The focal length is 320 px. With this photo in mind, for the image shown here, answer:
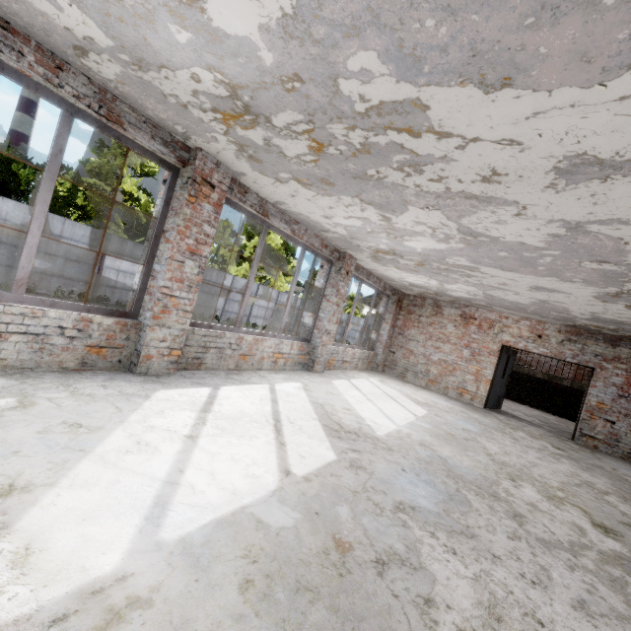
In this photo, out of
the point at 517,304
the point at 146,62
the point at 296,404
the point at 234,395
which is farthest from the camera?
the point at 517,304

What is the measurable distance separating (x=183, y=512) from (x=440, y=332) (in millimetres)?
10801

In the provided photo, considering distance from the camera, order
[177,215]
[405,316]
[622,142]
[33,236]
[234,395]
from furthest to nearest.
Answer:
[405,316], [234,395], [177,215], [33,236], [622,142]

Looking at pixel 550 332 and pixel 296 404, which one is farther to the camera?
pixel 550 332

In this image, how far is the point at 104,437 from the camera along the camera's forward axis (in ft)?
8.64

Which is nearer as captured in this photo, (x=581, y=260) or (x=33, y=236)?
(x=33, y=236)

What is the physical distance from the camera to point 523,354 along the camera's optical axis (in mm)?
17484

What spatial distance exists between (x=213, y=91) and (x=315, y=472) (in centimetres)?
373

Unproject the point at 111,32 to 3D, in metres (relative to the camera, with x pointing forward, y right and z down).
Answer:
(2.54, -1.64, -2.28)

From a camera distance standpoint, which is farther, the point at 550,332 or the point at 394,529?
the point at 550,332

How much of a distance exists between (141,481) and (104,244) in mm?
18430

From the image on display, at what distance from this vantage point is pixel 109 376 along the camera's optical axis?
3.99 metres

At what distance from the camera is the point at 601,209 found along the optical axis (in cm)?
303

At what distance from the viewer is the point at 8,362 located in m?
3.32

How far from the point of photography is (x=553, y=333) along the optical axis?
9.67m

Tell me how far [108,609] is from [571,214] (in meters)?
4.65

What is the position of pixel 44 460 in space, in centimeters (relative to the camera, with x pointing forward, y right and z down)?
(216, -185, 100)

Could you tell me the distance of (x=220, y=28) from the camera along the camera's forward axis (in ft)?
7.19

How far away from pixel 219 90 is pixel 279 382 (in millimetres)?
4684

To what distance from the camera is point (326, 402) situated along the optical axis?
5.64 meters

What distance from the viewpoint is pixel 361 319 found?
40.6 meters

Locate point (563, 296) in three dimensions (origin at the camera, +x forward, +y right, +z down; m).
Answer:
(6.39, 5.03, -0.39)

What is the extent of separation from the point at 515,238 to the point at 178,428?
15.5 feet
